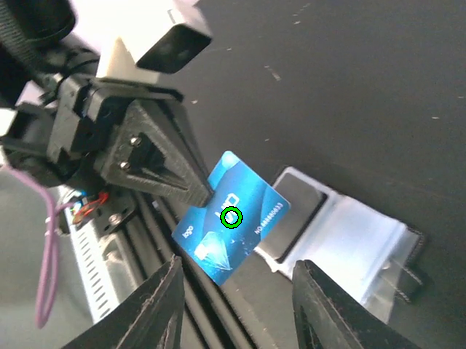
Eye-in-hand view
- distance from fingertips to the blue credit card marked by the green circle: 9 centimeters.
